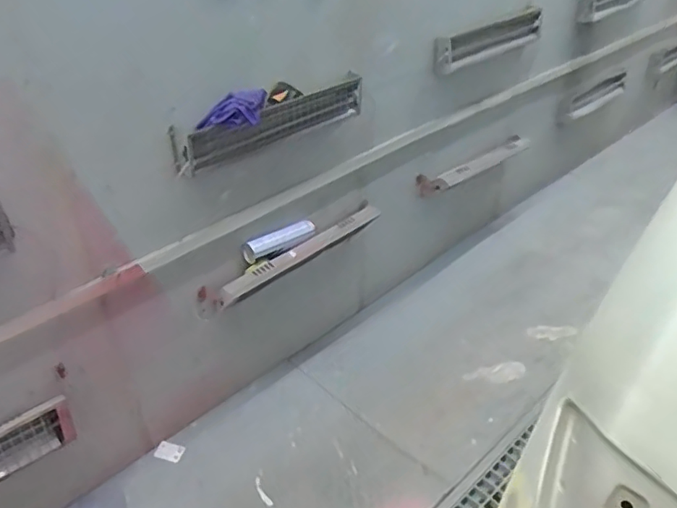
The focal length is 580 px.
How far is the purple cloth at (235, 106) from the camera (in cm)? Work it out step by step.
Edge pixels: (195, 128), (266, 92)
True span ≈ 20.4 cm
Span in the image = sqrt((266 - 195)^2 + (128 - 92)^2) = 80 px
Distance from the camera = focal length * true span / span in the image = 580 * 20.4 / 80 = 147.9 cm
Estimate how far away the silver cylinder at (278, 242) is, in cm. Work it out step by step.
Edge pixels: (242, 255), (315, 226)
True span ≈ 24.1 cm
Span in the image = sqrt((315 - 242)^2 + (255 - 226)^2) = 79 px
Distance from the camera = focal length * true span / span in the image = 580 * 24.1 / 79 = 176.9 cm
